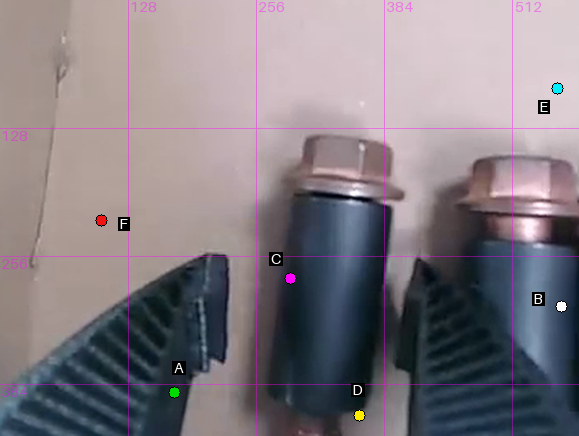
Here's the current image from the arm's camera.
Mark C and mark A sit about 3.6 centimetres from each other.
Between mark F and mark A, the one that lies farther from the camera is mark F.
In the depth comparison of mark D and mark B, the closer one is mark B.
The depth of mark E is 15.2 centimetres.
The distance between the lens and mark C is 14.3 centimetres.
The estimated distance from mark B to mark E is 4.7 centimetres.
